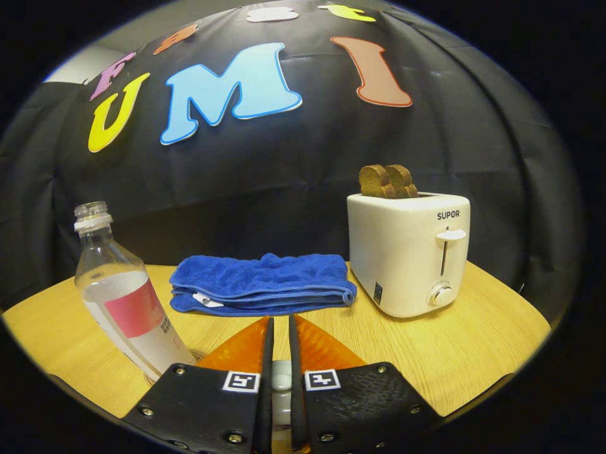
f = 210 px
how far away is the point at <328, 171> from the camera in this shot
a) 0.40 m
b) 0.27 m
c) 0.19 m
a)
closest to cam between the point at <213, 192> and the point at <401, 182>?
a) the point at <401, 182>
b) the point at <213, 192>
a)
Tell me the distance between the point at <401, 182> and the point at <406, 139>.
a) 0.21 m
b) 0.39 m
a)
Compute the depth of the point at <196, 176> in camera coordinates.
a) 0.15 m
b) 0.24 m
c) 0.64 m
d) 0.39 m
d)
